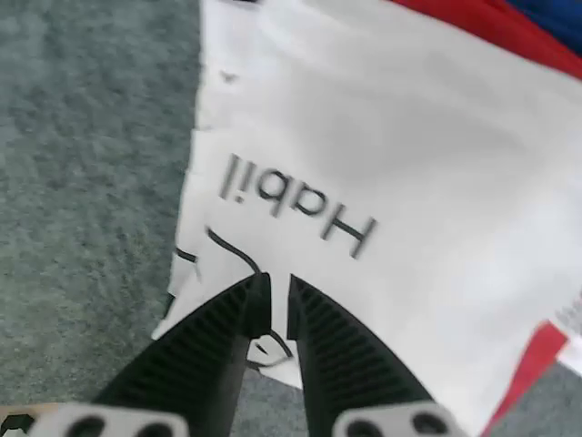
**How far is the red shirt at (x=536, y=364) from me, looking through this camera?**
approx. 21.2 cm

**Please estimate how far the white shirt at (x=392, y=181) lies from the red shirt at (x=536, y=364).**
approx. 12.3 cm

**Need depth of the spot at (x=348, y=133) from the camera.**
approx. 18.6 cm

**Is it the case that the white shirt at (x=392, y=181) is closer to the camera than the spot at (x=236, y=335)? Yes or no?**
no

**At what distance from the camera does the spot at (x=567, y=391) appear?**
approx. 25.4 cm

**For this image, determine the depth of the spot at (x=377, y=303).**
approx. 21.0 cm

